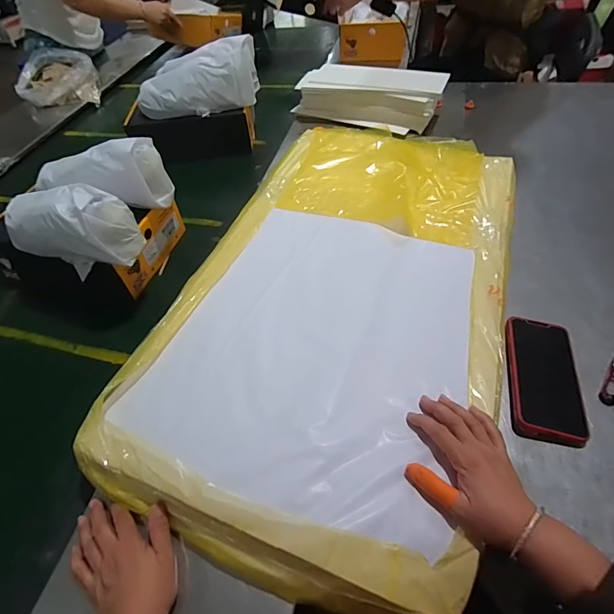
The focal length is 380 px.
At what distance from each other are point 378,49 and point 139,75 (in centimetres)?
95.5

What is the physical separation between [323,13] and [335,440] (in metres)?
1.316

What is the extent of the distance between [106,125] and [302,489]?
5.049 ft

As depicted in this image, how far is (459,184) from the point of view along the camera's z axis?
74.8cm

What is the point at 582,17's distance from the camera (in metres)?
1.420

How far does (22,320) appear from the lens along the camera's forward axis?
68.9 centimetres

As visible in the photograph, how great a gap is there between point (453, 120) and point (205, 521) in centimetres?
110.7

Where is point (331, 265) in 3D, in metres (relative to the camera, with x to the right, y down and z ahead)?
(0.037, -0.068, 0.611)

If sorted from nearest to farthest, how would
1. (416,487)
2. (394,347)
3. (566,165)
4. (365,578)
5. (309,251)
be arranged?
(365,578) → (416,487) → (394,347) → (309,251) → (566,165)

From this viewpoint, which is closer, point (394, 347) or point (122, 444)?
point (122, 444)

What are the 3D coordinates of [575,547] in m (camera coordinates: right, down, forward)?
(0.232, 0.209, 0.358)

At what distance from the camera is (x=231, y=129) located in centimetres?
98.4

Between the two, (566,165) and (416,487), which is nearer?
(416,487)

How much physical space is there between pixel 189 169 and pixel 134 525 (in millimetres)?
873

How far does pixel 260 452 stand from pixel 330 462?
79 mm

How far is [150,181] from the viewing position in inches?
25.42

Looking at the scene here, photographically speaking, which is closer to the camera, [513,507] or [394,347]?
[513,507]

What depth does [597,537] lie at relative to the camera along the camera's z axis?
44.2 cm

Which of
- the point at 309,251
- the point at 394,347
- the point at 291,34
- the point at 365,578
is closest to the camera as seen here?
the point at 365,578

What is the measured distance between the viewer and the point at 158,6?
134.4 cm

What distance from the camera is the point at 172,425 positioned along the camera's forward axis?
450 mm

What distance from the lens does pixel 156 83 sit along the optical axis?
2.980 ft

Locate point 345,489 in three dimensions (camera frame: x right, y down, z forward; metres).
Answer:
(0.039, 0.192, 0.415)
